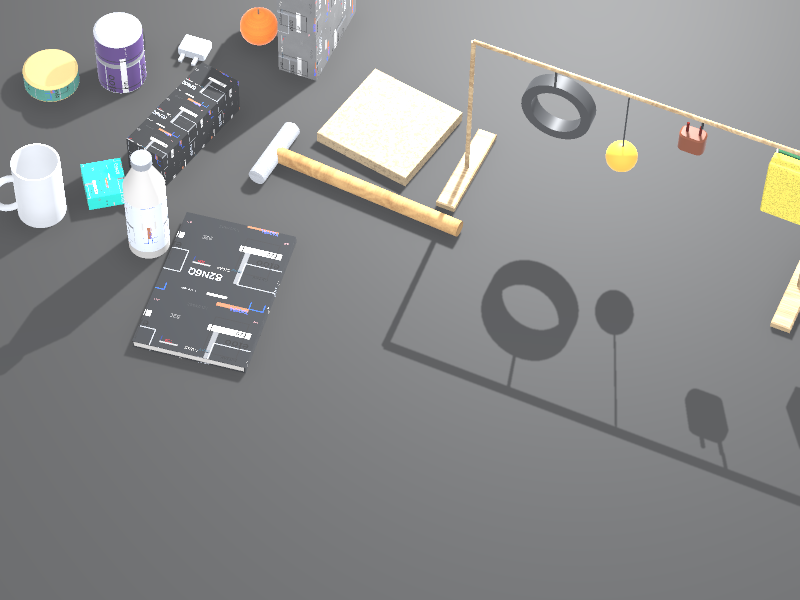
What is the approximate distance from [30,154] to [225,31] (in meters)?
0.437

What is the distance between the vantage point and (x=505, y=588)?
3.455 meters

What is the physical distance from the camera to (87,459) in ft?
11.714

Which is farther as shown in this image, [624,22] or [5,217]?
[624,22]

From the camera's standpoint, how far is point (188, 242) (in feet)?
12.426

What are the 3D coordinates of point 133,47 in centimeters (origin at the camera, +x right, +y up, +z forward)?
(-40.3, 38.1, 390.8)

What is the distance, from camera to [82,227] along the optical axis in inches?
150.36

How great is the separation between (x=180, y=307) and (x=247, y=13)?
55.3cm

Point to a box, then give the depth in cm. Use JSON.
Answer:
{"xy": [186, 120], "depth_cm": 386.2}

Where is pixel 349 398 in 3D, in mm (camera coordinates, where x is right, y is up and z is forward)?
(-71, -139, 3639)

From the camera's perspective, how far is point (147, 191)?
367.4cm

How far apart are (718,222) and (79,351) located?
37.87 inches

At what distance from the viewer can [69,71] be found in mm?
3959

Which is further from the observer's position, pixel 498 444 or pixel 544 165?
pixel 544 165

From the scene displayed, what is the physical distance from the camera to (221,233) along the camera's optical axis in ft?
12.462

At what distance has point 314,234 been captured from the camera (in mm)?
3818

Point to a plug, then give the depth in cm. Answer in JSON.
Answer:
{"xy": [194, 49], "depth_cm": 401.5}

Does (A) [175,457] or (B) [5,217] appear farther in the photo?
(B) [5,217]

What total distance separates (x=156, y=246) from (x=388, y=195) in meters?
0.352
